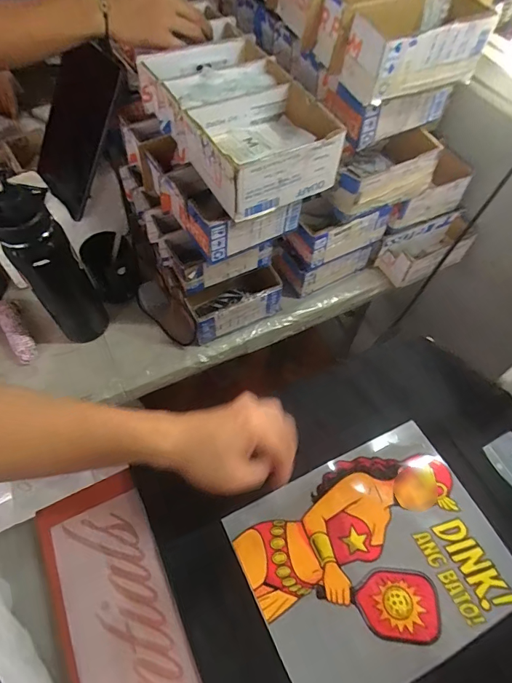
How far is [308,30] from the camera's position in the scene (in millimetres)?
553

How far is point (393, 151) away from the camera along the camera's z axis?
72.4 centimetres

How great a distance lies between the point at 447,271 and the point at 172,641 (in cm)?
80.1

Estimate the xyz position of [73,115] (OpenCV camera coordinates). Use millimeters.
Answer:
(-353, -438, 799)

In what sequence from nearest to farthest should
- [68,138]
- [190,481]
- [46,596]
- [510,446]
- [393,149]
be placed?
[190,481]
[46,596]
[510,446]
[393,149]
[68,138]

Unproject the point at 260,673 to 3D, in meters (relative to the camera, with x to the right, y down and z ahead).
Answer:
(0.004, 0.300, 0.374)

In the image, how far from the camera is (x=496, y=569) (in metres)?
0.42

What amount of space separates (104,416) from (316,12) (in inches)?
21.86

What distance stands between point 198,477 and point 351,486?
186mm

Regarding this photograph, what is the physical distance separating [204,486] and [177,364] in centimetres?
34.0

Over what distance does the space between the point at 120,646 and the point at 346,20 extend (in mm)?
696

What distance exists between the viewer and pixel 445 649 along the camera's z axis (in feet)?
1.25

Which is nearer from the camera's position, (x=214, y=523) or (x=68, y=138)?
(x=214, y=523)

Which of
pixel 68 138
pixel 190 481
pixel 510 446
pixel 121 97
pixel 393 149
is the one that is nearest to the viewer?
pixel 190 481

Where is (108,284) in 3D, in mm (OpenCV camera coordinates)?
(-254, -98, 707)

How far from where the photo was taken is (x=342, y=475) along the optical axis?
0.46m

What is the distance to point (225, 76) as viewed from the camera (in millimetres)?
547

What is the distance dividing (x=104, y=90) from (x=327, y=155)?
19.86 inches

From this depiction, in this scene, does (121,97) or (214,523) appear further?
(121,97)

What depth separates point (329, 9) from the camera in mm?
510

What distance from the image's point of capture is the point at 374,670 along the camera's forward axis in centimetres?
37.2

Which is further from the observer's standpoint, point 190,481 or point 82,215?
point 82,215

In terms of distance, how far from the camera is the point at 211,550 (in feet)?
1.39
